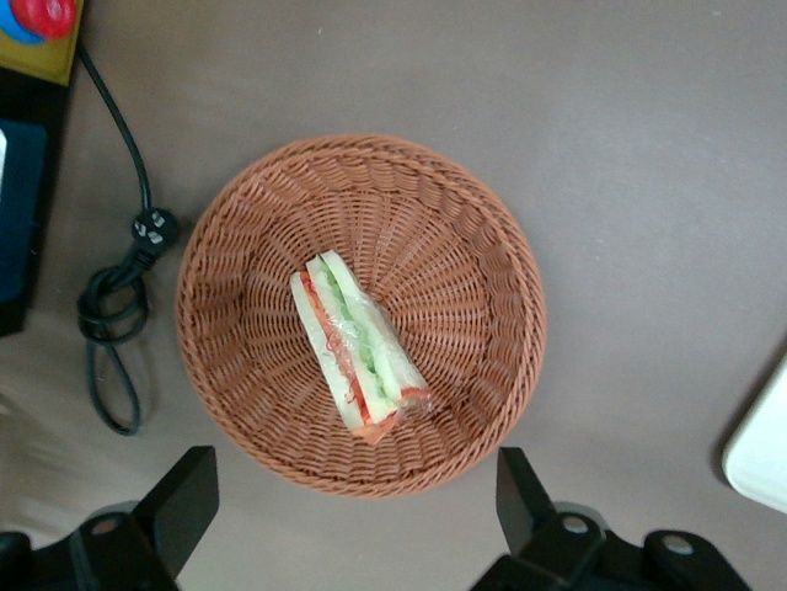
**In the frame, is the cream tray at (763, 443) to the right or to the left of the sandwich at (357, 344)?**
right

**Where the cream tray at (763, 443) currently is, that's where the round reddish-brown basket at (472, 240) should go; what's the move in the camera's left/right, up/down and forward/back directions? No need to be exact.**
10in right / 7in down / 1in forward

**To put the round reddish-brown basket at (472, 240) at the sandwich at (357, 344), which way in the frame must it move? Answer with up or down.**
down

